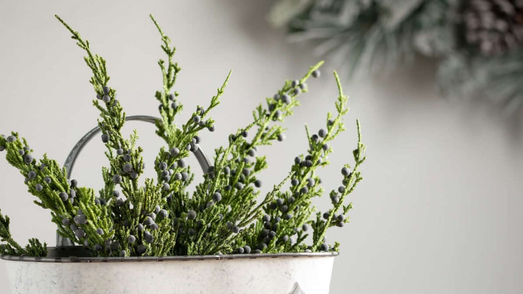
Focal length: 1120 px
What is the distance between the camera and the bucket rim in cm? -> 78.6cm
Given 200cm, is the spot at pixel (210, 197) nearer the camera than that? Reply YES or NO. -> YES
How far is it from the faux greenery arrangement located at (168, 189) over to the bucket rim located at (64, 257) in cm? -> 8.7cm
I want to know how far the spot at pixel (287, 236) is from the spot at pixel (210, 197). I need it in cm. -> 6.5cm
Give me the range from the camera to the faux greenery arrangement. I need it in cm. -> 78.5cm
If you stretched a string from the spot at pixel (201, 208) straight to the spot at pixel (210, 277), how long would it be in cm? -> 6.3cm
what is distance of the spot at pixel (210, 277) to the camera
I need it in cm. -> 78.1cm
